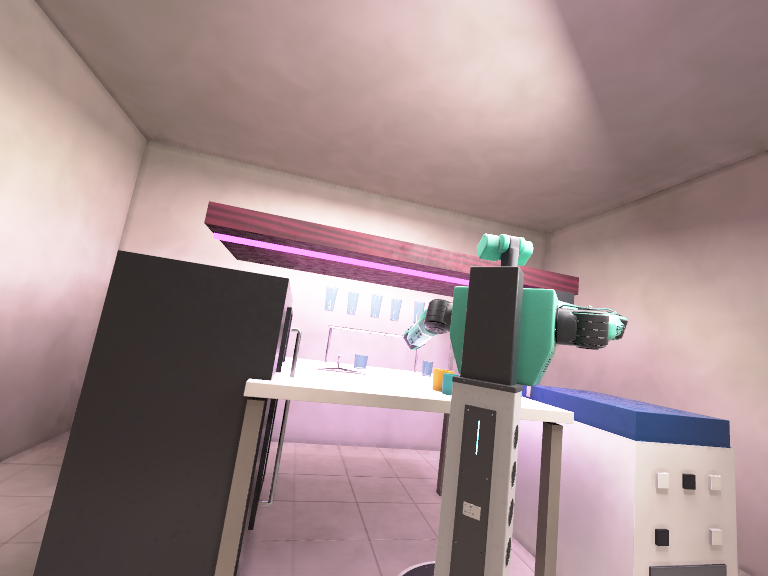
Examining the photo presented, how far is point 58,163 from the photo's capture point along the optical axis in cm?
214.4

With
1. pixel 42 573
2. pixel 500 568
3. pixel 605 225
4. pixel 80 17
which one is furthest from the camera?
pixel 605 225

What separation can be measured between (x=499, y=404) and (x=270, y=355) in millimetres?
840

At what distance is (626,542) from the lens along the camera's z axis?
1379mm

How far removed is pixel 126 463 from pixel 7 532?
100.8cm

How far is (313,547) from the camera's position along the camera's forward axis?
166.5 centimetres

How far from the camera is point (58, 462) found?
85.63 inches

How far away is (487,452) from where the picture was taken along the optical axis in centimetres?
90.0

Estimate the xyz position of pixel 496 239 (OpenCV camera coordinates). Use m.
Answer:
(0.409, -0.176, 1.216)

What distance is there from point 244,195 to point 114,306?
2365 millimetres

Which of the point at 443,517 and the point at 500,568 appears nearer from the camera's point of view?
the point at 500,568

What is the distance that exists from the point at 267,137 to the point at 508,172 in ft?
6.778

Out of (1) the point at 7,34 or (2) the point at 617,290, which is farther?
(2) the point at 617,290

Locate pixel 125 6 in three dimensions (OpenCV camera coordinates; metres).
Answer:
(-1.361, -1.482, 1.760)

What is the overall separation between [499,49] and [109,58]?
241.1 centimetres

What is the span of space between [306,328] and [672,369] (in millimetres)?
3039

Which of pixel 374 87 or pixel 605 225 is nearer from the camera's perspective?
pixel 374 87

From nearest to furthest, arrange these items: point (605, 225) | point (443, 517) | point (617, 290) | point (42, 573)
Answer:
1. point (443, 517)
2. point (42, 573)
3. point (617, 290)
4. point (605, 225)

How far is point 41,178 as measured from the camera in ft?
6.673

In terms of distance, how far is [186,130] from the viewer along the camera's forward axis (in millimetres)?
2876

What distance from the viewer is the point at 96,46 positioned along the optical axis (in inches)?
81.24

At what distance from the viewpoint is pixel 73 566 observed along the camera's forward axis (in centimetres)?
106.6

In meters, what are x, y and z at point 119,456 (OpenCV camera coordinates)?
(-0.893, 0.569, 1.129)
